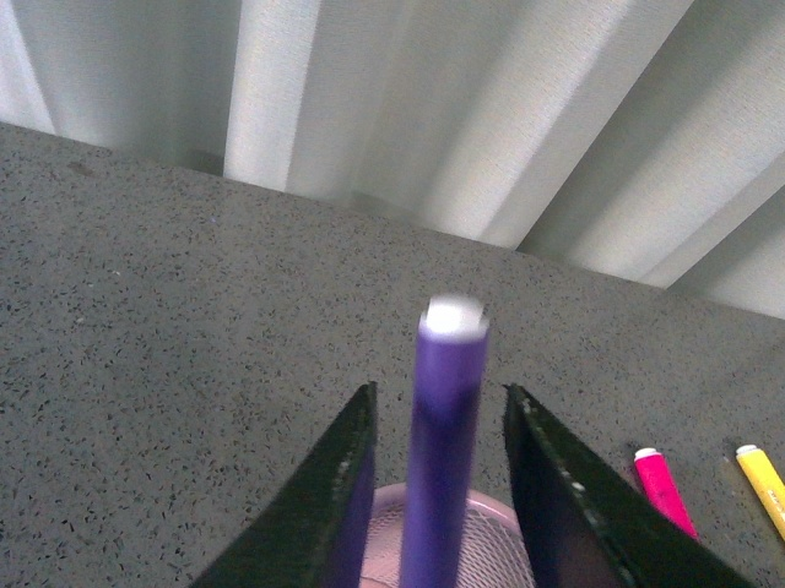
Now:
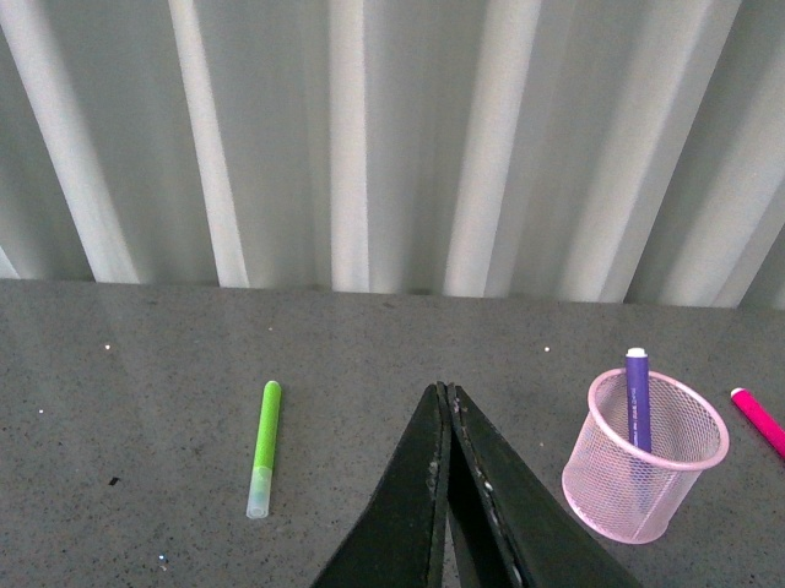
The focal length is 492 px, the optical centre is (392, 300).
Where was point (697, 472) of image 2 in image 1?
out of view
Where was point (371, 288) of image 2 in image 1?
[60, 127]
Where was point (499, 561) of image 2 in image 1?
on the gripper
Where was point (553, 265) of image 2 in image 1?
[424, 163]
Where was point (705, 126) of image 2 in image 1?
out of view
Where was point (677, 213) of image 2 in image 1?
[641, 122]
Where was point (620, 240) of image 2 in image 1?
[537, 144]
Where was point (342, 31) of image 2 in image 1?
out of view
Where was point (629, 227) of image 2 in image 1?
[560, 122]
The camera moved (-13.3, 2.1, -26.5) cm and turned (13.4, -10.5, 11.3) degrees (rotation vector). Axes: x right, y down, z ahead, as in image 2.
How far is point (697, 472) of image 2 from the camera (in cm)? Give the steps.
Same point in image 1: out of view, so can't triangulate
Depth by eye: about 31.2 cm
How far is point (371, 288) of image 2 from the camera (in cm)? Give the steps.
Same point in image 1: (60, 127)
Lens distortion: small
With the camera's turn undone = (60, 127) rotated by (-13.4, 10.5, -11.3) degrees = (174, 309)
Parallax in x = 174 - 371 = -197 px
Pixels from centre = 174 - 392 = -218 px
Depth = (focal length * move right - pixels from centre * move ahead) / parallax = (492 * (-13.3) - (-218) * (-26.5)) / (-197) = (-6543.6 - 5777) / (-197) = -12320.6 / (-197) = 62.5 cm
